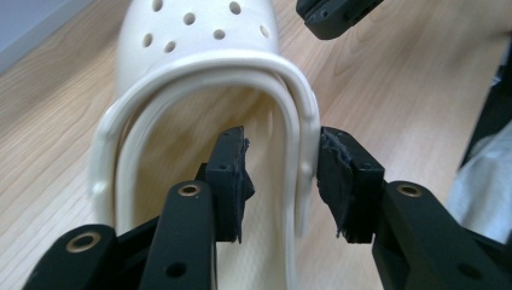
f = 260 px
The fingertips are 77 mm off the table.
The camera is 182 mm above the table.
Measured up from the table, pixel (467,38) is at 0 mm.
